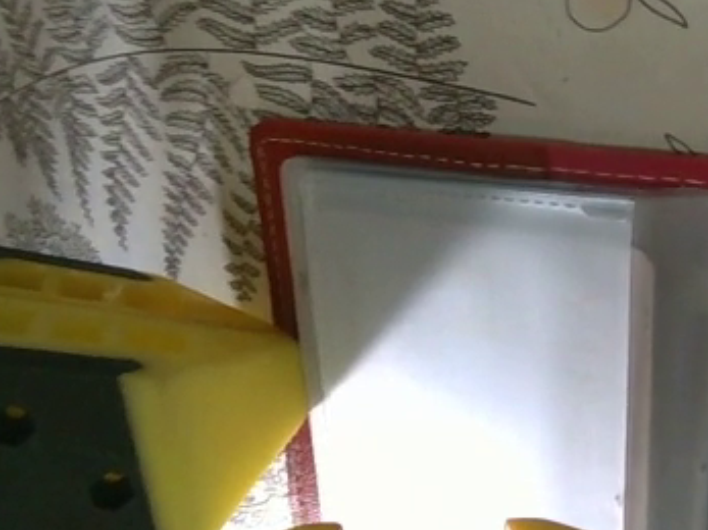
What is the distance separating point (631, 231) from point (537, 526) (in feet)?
0.121

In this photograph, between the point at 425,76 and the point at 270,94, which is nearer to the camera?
the point at 425,76

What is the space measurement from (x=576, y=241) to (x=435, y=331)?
0.103 ft

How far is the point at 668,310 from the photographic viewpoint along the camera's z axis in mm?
93

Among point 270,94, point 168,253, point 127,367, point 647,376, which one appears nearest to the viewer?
point 647,376

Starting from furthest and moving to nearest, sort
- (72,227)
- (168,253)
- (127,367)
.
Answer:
1. (72,227)
2. (168,253)
3. (127,367)

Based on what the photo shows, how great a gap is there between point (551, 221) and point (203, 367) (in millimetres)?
58

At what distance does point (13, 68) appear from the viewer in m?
0.192

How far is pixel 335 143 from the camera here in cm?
13.1

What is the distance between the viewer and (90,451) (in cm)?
11.8

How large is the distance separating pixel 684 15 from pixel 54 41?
137 mm

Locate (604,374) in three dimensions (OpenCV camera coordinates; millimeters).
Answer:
(33, 15, 104)

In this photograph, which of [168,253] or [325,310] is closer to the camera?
[325,310]

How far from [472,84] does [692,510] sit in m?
0.064

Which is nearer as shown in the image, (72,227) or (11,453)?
(11,453)

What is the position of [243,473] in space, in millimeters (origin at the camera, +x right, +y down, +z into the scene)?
(-18, 35, 136)

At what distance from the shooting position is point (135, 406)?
11.7 centimetres

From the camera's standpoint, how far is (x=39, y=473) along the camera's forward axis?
0.383ft

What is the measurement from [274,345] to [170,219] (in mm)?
44

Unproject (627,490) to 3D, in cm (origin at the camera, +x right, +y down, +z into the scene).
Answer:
(3.7, 3.1, 10.6)

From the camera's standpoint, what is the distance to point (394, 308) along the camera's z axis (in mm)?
129

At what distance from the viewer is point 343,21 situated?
123 millimetres

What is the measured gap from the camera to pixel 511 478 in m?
0.123
